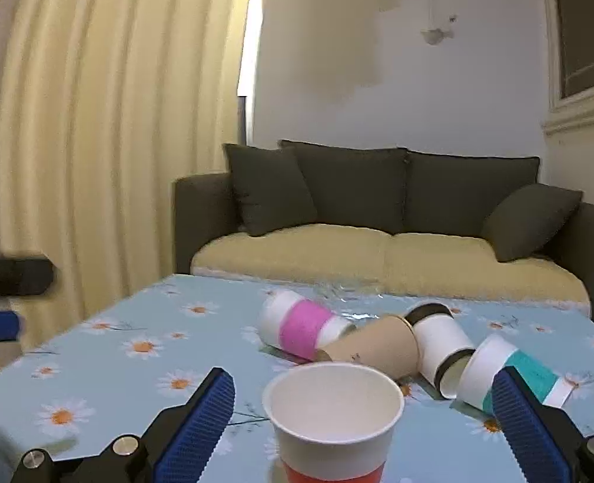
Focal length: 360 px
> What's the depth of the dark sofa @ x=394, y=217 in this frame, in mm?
1335
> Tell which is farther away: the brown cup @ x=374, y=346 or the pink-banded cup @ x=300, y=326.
pink-banded cup
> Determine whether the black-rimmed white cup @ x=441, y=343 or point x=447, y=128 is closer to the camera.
black-rimmed white cup @ x=441, y=343
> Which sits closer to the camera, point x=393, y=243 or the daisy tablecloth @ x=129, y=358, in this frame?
daisy tablecloth @ x=129, y=358
